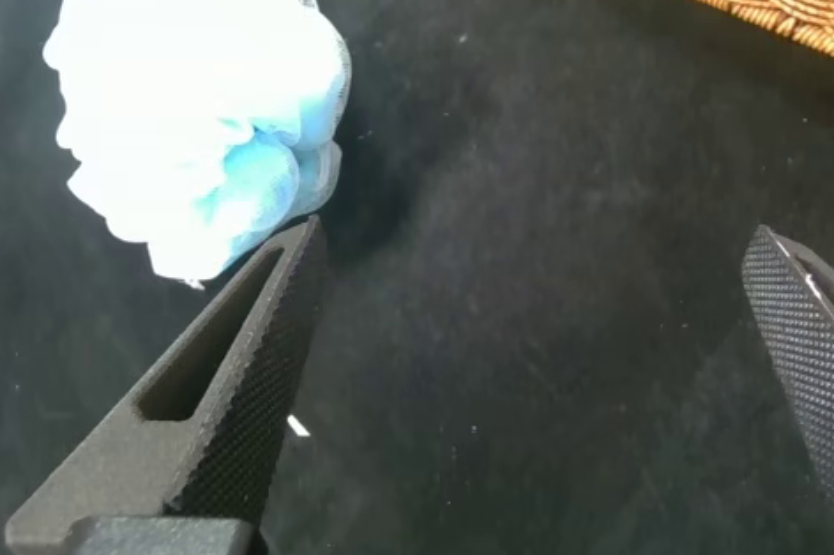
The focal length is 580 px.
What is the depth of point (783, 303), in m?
0.109
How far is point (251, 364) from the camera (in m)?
0.088
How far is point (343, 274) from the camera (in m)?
0.281
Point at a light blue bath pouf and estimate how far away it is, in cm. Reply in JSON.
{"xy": [197, 106], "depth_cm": 22.2}
